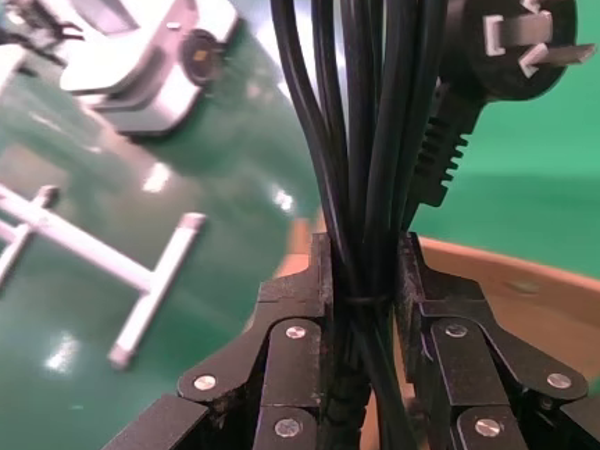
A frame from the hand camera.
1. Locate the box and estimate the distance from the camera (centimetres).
[571, 313], 34.3 centimeters
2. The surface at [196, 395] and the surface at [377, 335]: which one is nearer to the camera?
The surface at [196, 395].
